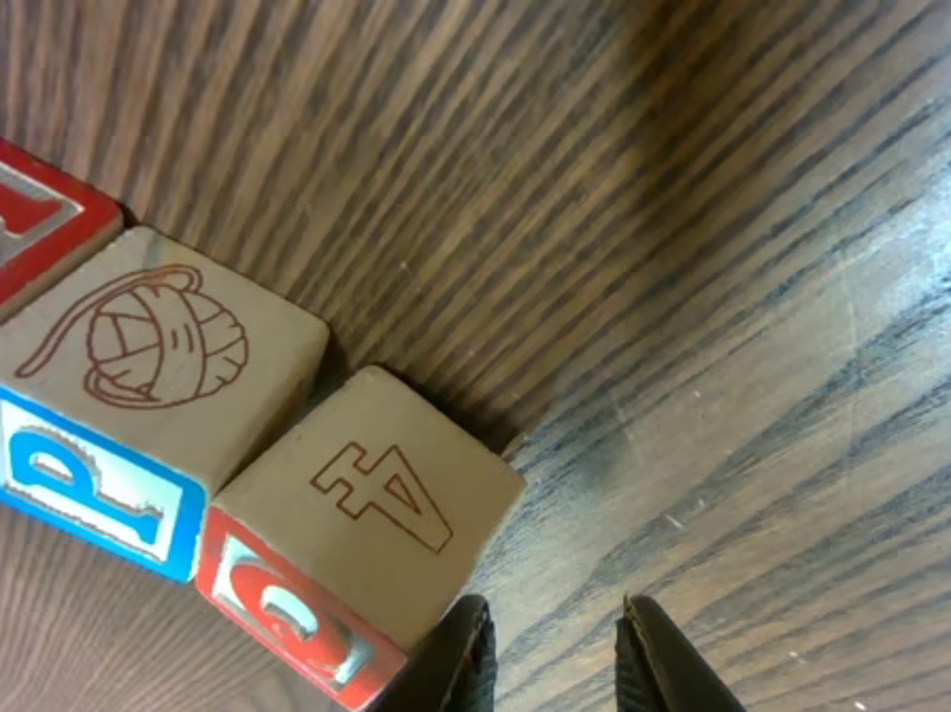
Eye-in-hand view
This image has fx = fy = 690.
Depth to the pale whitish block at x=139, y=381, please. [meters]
0.079

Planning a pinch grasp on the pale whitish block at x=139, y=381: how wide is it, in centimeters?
3.0

